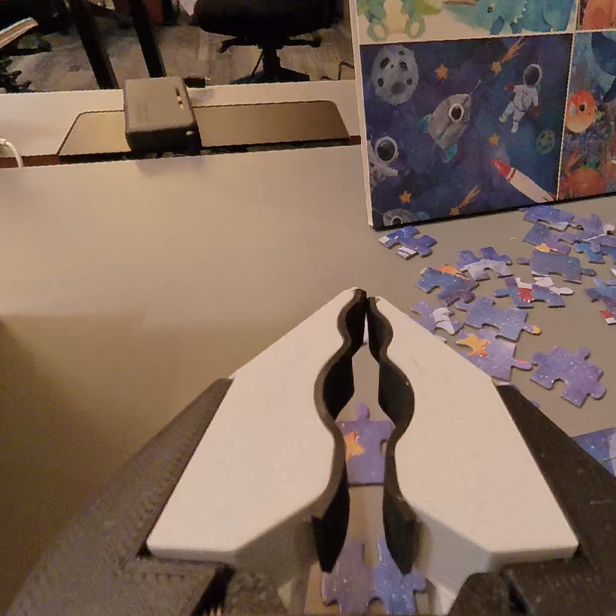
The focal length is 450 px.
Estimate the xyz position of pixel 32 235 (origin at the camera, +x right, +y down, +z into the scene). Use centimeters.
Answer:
(-18.0, -4.6, 34.4)

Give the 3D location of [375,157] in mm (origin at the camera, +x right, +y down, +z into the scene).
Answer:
(48, -97, 302)

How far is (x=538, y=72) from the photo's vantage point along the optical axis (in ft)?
0.979

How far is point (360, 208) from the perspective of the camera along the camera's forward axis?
1.139ft

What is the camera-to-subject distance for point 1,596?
0.170 meters

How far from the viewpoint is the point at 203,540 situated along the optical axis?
6.6 centimetres

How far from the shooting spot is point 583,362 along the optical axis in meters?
0.219

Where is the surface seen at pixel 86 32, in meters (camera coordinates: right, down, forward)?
(-0.709, -0.911, 1.734)

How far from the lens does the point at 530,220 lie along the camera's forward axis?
0.320m

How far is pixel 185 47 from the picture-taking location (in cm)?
324.0

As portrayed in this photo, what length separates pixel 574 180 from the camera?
1.080 ft

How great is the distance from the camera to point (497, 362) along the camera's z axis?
22.5cm

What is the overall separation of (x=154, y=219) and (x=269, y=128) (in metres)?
0.176
